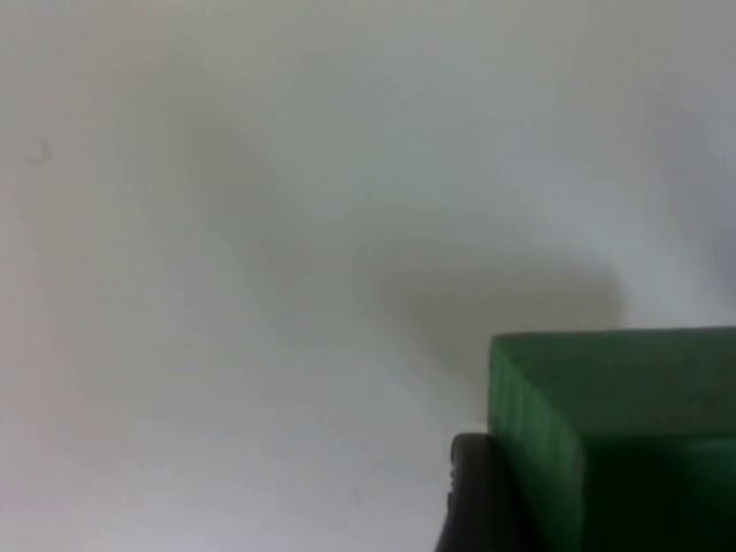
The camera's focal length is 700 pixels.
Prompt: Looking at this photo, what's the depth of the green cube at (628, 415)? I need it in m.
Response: The green cube at (628, 415) sits about 0.083 metres away.

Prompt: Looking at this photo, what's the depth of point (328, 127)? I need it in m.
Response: Point (328, 127) sits about 0.143 metres away.

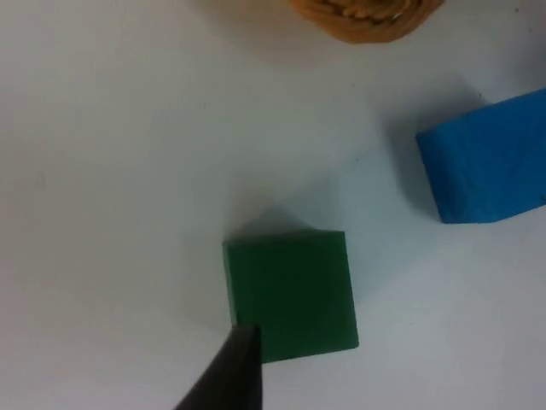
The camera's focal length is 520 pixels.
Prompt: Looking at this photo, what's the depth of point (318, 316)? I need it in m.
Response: Point (318, 316) sits about 0.215 metres away.

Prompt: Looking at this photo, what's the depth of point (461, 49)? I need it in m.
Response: Point (461, 49) sits about 0.284 metres away.

